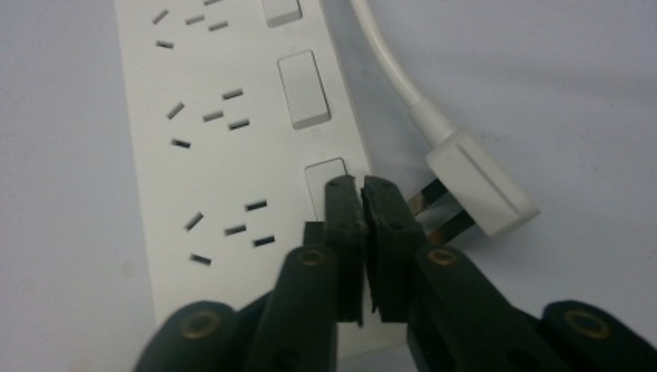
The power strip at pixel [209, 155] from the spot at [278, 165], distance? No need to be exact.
0.03 m or so.
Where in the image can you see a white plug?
[482, 182]
